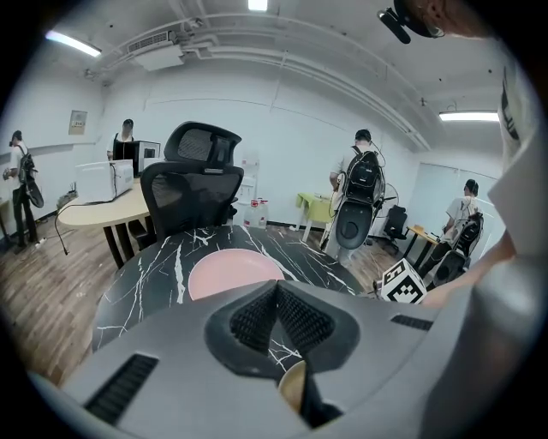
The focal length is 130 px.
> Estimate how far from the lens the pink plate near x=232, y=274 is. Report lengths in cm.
34.3 centimetres
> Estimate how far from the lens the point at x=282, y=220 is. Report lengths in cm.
250.2 centimetres
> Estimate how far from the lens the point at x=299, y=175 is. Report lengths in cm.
222.4 centimetres
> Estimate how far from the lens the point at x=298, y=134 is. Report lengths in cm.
196.7 centimetres
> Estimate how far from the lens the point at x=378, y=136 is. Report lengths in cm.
205.8 centimetres
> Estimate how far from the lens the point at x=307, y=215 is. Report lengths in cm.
190.8 centimetres
